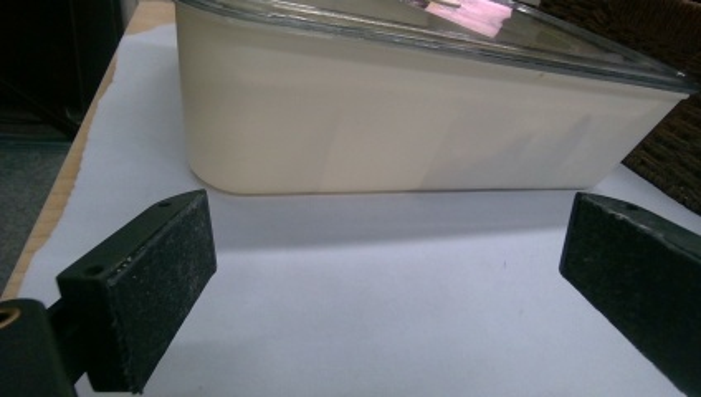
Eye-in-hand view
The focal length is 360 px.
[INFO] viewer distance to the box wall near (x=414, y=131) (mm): 165
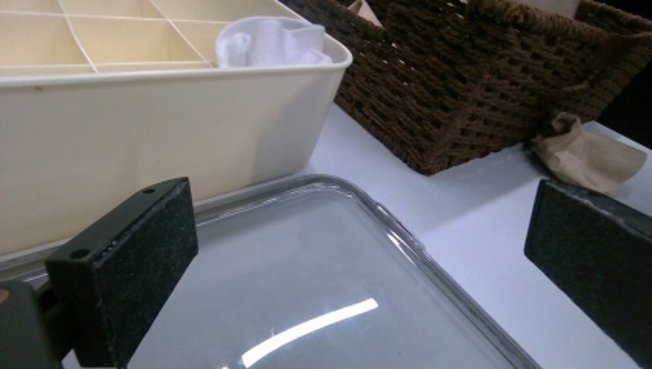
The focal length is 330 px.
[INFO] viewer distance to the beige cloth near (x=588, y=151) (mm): 300
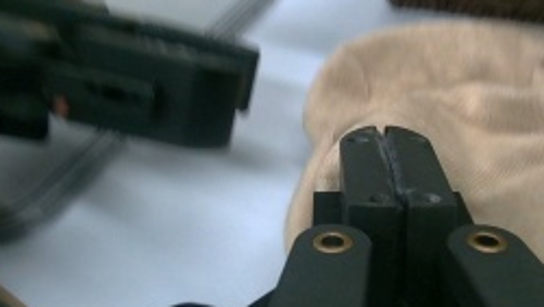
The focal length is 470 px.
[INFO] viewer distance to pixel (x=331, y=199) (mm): 88
